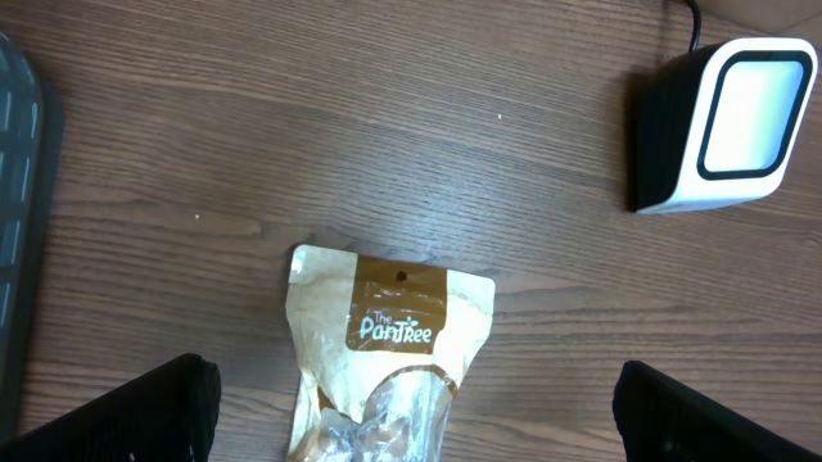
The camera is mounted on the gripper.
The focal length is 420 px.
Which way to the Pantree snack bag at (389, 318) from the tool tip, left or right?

I'm going with left.

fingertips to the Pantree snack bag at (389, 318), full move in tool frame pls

Move the gripper 0.015 m to the left, 0.107 m down and 0.159 m forward.

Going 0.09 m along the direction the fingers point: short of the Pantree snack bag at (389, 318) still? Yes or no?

Yes

